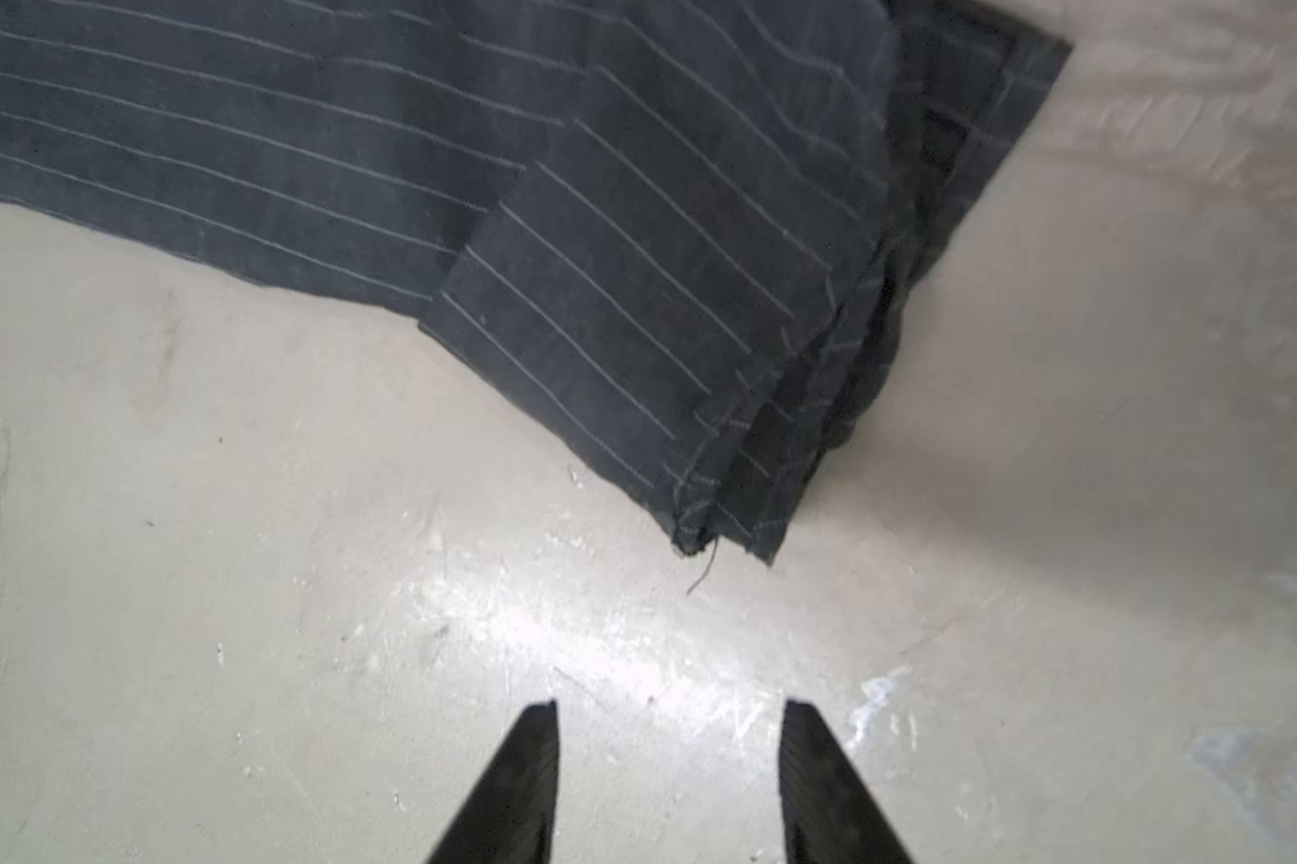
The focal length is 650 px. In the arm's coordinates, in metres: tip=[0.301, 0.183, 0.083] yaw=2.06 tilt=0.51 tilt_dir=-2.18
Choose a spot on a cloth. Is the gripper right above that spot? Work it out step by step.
Cloth: pixel (555, 79)
Going straight down, the gripper lands at: (734, 591)
Error right in the image ≈ -0.038 m
Error up in the image ≈ 0.114 m
Image right, in the arm's axes = (cos(yaw), sin(yaw)) = (cos(2.06), sin(2.06)) = (-0.470, 0.883)
Image up, in the arm's axes = (-sin(yaw), cos(yaw)) = (-0.883, -0.470)
Move = error right × image right + error up × image up = -0.038 × (-0.470, 0.883) + 0.114 × (-0.883, -0.470) = (-0.083, -0.087) m
Goal = tip + move = (0.301, 0.183) + (-0.083, -0.087) = (0.218, 0.096) m
Distance to move = √((-0.083)² + (-0.087)²) = 0.120 m
Lined up (within 0.02 m)? 0.120 ≥ 0.02, so no
